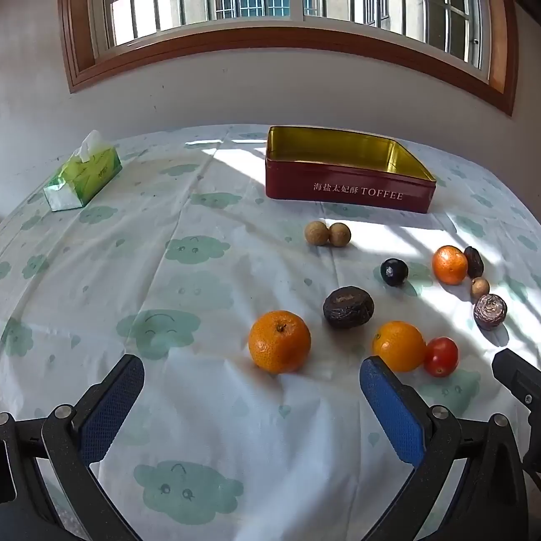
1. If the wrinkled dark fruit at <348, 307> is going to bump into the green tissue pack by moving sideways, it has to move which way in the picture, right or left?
left
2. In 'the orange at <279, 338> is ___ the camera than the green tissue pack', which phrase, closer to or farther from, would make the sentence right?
closer to
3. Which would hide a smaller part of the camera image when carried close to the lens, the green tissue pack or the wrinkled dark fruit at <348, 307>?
the wrinkled dark fruit
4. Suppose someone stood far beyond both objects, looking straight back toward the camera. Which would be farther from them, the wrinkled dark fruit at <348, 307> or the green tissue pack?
the wrinkled dark fruit
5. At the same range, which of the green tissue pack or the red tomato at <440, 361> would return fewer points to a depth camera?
the red tomato
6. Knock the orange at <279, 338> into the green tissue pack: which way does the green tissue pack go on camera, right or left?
left
